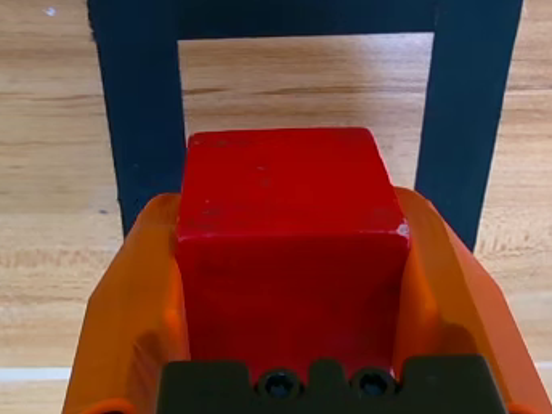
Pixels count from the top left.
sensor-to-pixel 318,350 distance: 12.5 centimetres
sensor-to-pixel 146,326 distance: 10.0 centimetres
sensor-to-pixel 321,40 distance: 15.3 centimetres
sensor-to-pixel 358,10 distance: 15.0 centimetres
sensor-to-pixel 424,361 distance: 8.3 centimetres
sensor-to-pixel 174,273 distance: 11.1 centimetres
